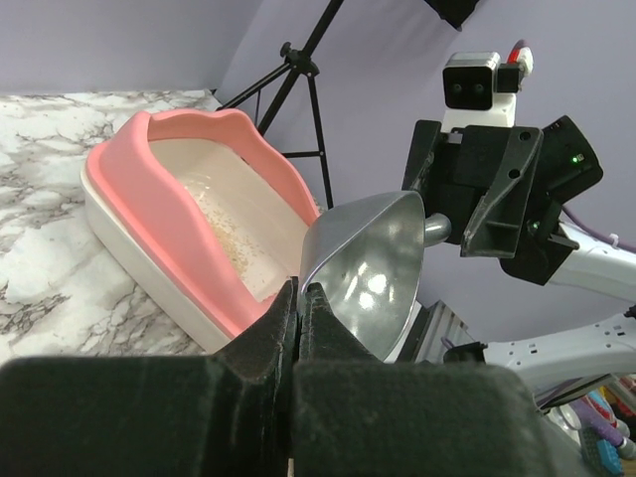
[INFO] camera range to the spot at pixel [29, 37]: 53.4 centimetres.
[INFO] shallower of the spot at pixel [499, 242] and the spot at pixel [109, 104]: The spot at pixel [499, 242].
[INFO] nearer the camera, the spot at pixel [96, 349] or the spot at pixel [173, 135]: The spot at pixel [96, 349].
[INFO] real distance the spot at pixel [96, 349] to the spot at pixel [29, 37]: 44.8 centimetres.
[INFO] camera-nearest of the spot at pixel [106, 103] and the spot at pixel [497, 261]: The spot at pixel [106, 103].
